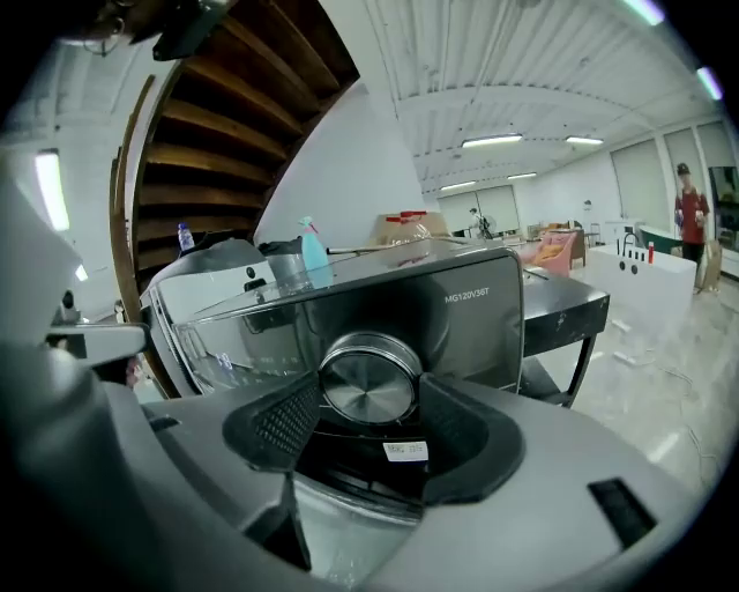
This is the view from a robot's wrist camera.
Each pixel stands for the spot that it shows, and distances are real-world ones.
the spot at (423, 317) distance from the spot at (237, 163): 1824 millimeters
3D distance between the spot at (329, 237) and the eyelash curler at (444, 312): Not visible
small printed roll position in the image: Not visible
the spot at (338, 153) range from camera: 1358 millimeters
